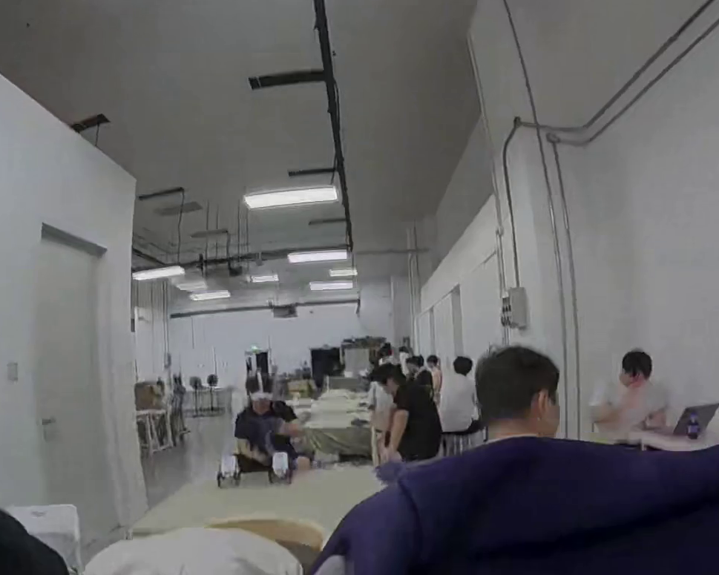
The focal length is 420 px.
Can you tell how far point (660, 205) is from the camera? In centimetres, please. 259.7 centimetres
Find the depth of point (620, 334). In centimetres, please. 318.6 centimetres
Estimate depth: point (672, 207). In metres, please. 2.451 metres
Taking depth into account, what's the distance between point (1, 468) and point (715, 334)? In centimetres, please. 425.2 centimetres
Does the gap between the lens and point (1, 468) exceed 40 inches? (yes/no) yes
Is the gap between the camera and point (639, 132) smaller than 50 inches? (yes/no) no
